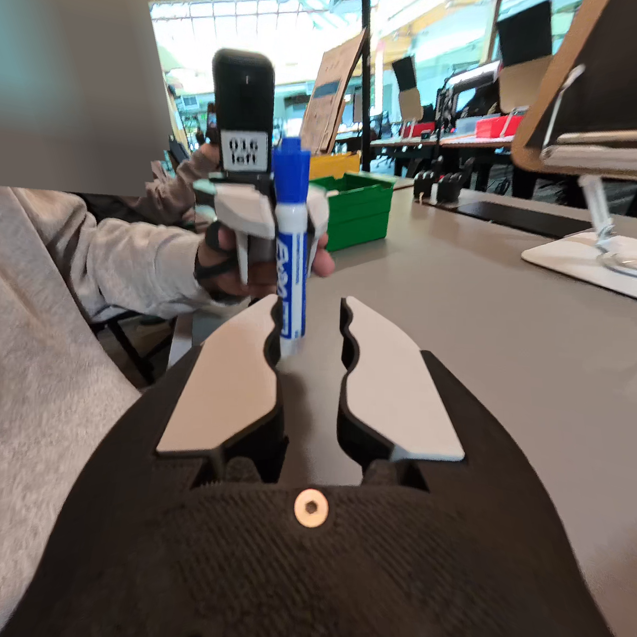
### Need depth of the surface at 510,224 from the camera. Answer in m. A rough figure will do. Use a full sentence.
The z-distance from the camera to the surface at 510,224 is 0.54 m.

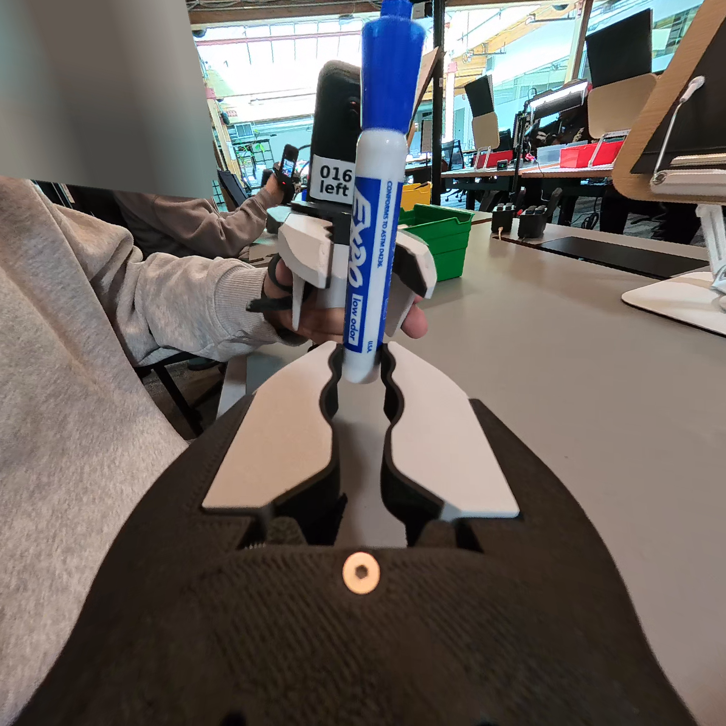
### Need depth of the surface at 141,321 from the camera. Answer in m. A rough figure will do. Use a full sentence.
The z-distance from the camera to the surface at 141,321 is 0.35 m.

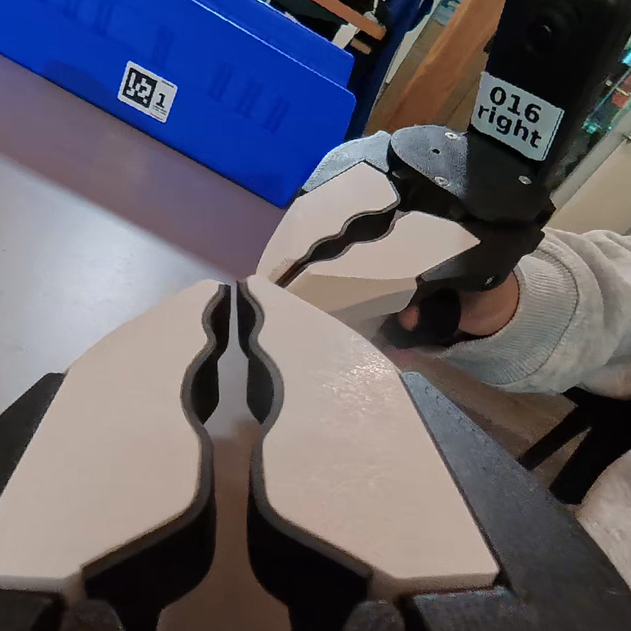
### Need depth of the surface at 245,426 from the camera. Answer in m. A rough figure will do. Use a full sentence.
The z-distance from the camera to the surface at 245,426 is 0.24 m.

